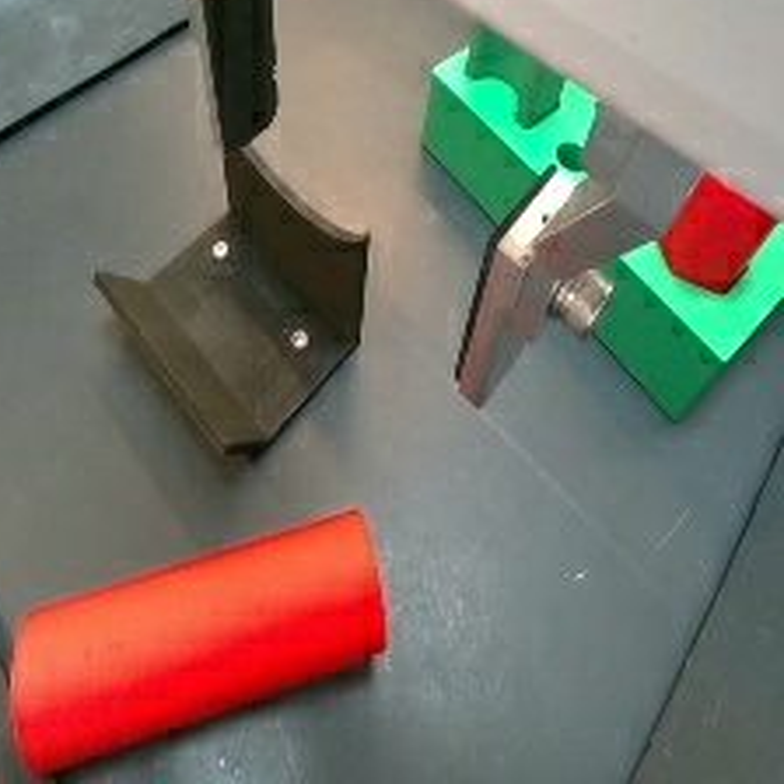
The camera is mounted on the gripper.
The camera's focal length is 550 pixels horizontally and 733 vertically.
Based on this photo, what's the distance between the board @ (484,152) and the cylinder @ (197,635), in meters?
0.289 meters
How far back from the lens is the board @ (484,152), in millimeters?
374 millimeters
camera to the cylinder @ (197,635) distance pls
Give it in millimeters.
222 millimeters
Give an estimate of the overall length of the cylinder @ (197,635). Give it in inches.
6.0 inches
